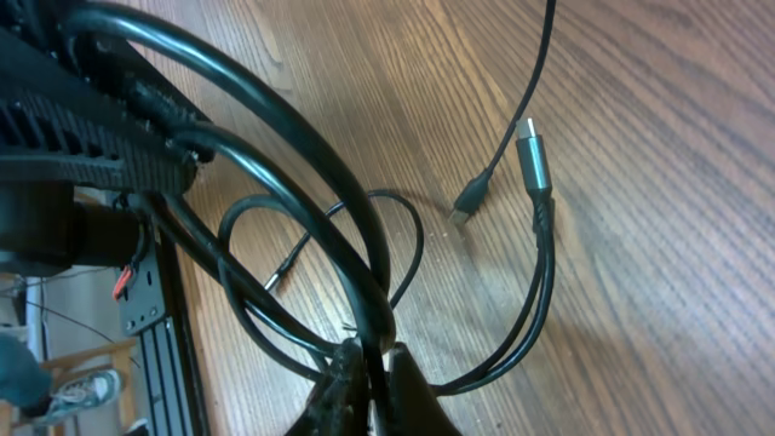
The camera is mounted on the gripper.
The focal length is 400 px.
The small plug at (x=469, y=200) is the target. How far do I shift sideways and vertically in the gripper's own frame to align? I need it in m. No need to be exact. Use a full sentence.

The alignment correction needed for the small plug at (x=469, y=200) in the gripper's frame is 0.06 metres right and 0.04 metres down.

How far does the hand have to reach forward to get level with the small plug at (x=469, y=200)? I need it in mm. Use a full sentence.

In the pointing direction, the distance still to close between the jaws and the small plug at (x=469, y=200) is 197 millimetres.

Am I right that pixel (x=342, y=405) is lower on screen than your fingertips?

Yes.

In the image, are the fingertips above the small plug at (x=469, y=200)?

No.

